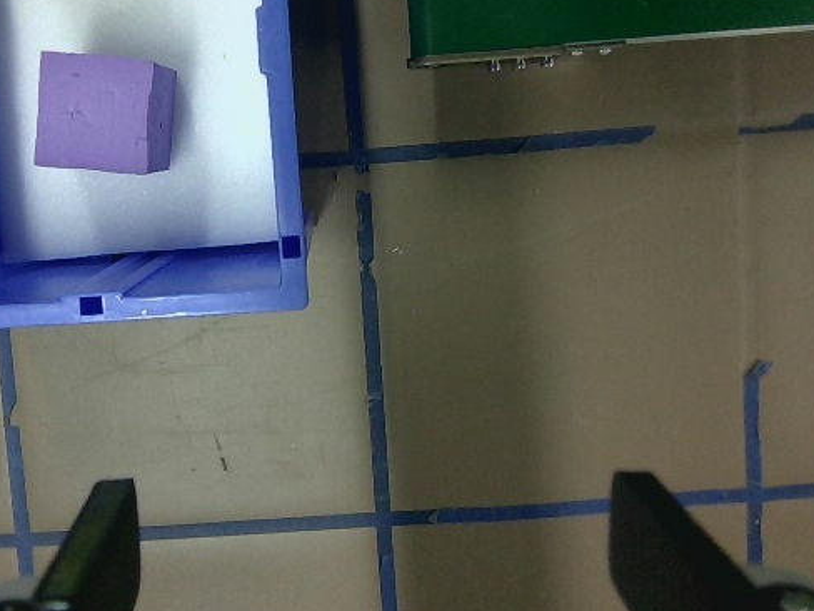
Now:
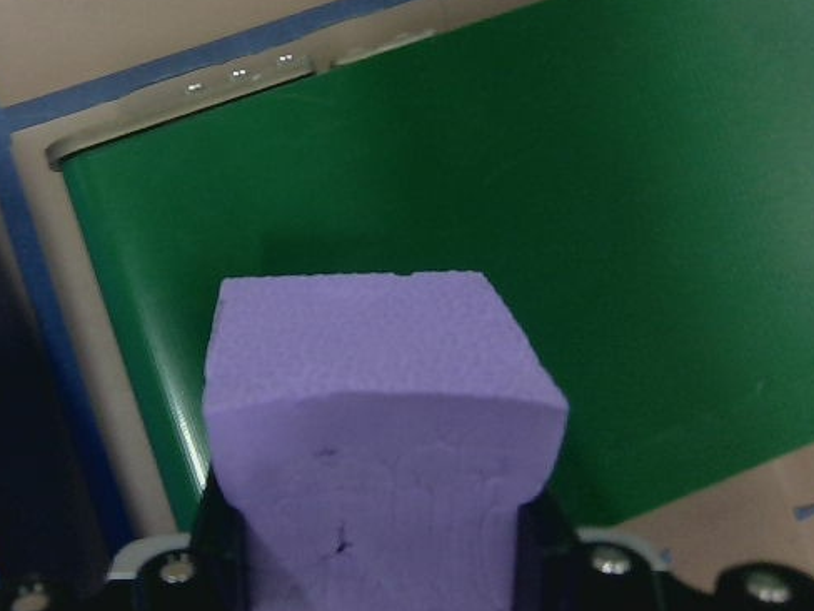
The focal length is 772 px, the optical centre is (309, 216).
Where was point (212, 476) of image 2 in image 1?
on the gripper
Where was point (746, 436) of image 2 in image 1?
[718, 13]
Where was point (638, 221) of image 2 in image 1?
out of view
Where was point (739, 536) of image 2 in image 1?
[698, 128]
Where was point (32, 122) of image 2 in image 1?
out of view
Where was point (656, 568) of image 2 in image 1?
on the gripper
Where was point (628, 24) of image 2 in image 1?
out of view
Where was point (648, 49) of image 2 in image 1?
out of view
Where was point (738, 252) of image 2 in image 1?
out of view
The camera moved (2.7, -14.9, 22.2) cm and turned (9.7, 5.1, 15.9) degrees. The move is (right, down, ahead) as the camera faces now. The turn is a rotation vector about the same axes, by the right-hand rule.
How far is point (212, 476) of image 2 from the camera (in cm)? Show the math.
Match in image 1: it moves with the camera, so can't triangulate
Depth ≈ 14.0 cm
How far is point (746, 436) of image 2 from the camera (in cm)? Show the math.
Match in image 1: (718, 13)
Lens distortion: small
Corrected for the turn = (718, 13) rotated by (-9.7, -5.1, -15.9) degrees = (573, 65)
Disparity in y = 65 - 436 = -371 px
Pixels from centre = 65 - 216 = -151 px
Depth = (focal length * move down - pixels from centre * move ahead) / disparity = (772 * (-14.9) - (-151) * 22.2) / (-371) = (-11502.8 - (-3352.2)) / (-371) = -8150.6 / (-371) = 22.0 cm
